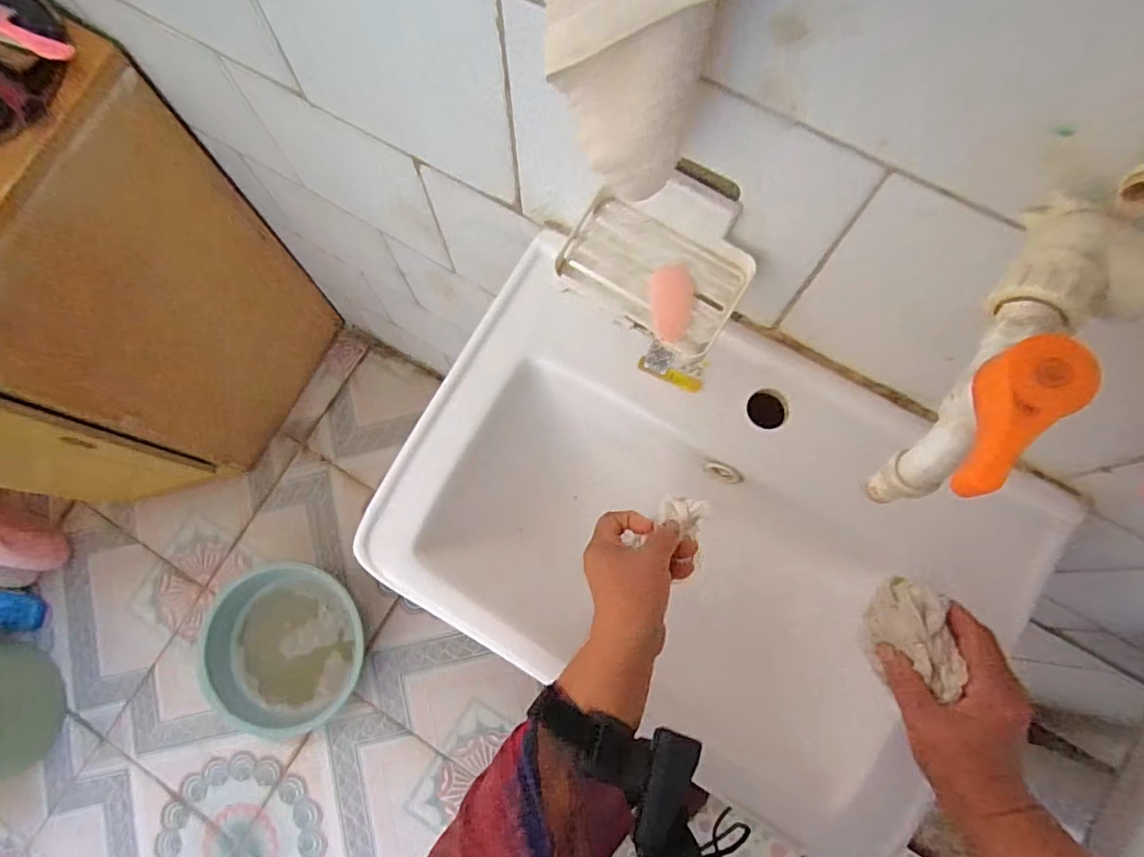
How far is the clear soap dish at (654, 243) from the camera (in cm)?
39.7
